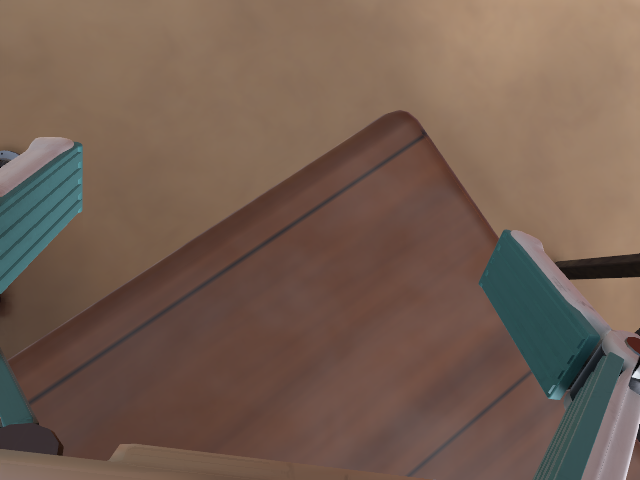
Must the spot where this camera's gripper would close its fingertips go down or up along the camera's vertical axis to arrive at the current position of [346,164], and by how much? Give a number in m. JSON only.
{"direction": "up", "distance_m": 0.035}

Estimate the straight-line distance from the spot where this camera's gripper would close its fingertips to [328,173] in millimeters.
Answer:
111

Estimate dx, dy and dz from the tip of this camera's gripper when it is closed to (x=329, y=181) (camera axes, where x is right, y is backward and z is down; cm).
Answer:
(1.3, -10.5, -2.5)

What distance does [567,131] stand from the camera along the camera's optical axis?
1247 mm

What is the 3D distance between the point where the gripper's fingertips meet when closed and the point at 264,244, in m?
0.098

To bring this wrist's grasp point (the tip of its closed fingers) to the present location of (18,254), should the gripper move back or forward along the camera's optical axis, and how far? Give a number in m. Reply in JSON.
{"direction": "back", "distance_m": 0.044}

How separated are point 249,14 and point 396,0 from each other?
364 millimetres

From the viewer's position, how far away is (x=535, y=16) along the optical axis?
49.86 inches

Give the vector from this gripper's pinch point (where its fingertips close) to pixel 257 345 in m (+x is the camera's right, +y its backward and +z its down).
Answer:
(-0.026, -0.089, 0.064)

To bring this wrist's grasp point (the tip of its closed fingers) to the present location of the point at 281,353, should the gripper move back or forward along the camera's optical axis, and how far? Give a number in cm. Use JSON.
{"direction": "forward", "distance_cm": 9.0}

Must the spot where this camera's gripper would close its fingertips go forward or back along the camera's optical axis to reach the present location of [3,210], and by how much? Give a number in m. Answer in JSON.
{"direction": "back", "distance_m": 0.056}

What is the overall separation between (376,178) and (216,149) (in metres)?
0.867

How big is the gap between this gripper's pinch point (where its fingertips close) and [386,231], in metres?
0.117

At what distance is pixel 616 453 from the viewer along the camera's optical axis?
0.329 feet

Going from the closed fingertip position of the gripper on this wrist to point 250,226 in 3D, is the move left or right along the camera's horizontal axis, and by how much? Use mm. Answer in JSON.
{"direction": "left", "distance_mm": 30}

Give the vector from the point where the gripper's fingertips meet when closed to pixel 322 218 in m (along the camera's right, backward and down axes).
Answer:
(0.009, -0.102, -0.004)

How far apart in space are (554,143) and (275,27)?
2.445ft

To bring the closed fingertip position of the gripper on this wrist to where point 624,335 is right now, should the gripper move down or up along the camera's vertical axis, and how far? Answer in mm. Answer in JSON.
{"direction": "down", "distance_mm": 33}

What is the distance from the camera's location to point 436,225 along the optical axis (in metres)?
0.285

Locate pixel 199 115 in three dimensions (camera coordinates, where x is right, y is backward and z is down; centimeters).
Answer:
(-26.8, -109.3, -27.7)
